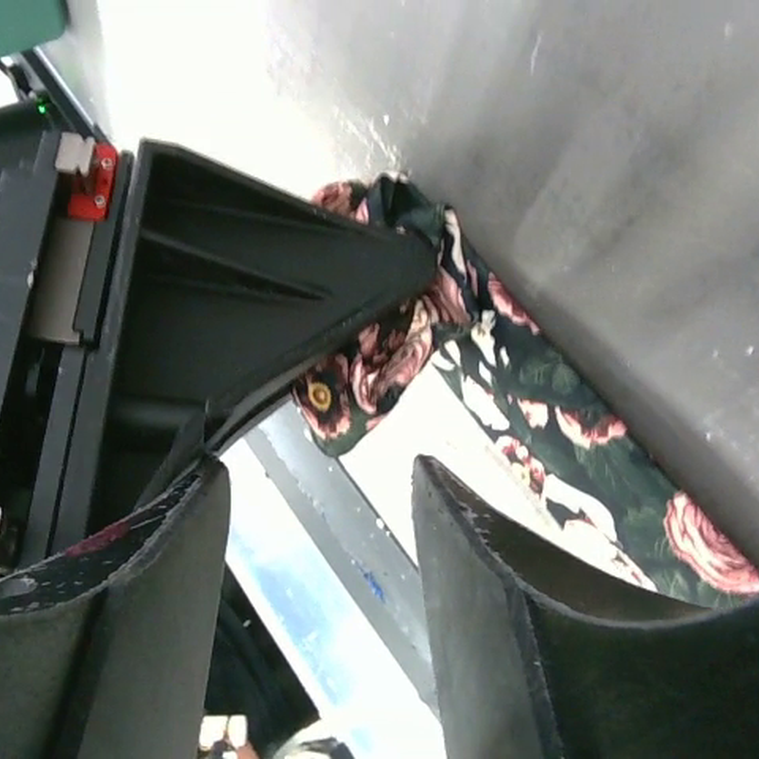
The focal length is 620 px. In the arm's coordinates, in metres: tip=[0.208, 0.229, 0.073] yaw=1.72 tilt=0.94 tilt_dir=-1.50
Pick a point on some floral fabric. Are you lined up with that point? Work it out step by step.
Floral fabric: at (623, 514)
Going straight down, the gripper lands at: (366, 442)
Error right in the image ≈ 0.050 m
Error up in the image ≈ -0.006 m
Image right, in the arm's axes = (cos(yaw), sin(yaw)) = (cos(1.72), sin(1.72)) = (-0.149, 0.989)
Image up, in the arm's axes = (-sin(yaw), cos(yaw)) = (-0.989, -0.149)
Move = error right × image right + error up × image up = 0.050 × (-0.149, 0.989) + (-0.006) × (-0.989, -0.149) = (-0.002, 0.050) m
Goal = tip + move = (0.208, 0.229) + (-0.002, 0.050) = (0.206, 0.279) m
Length of the move = √((-0.002)² + 0.050²) = 0.050 m
Lined up (within 0.02 m)? 0.050 ≥ 0.02, so no
